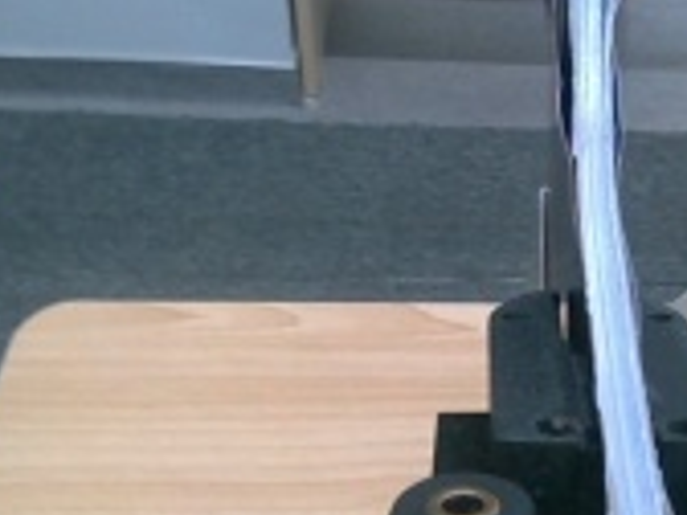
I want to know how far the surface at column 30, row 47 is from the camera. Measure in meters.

1.62 metres, roughly.

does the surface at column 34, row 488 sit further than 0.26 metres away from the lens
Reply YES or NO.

YES.

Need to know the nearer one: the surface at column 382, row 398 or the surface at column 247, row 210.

The surface at column 382, row 398, by the look of it.

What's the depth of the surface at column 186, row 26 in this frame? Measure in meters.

It's roughly 1.56 metres from the lens.

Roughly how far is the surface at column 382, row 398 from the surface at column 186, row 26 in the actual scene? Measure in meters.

The distance is about 1.27 metres.

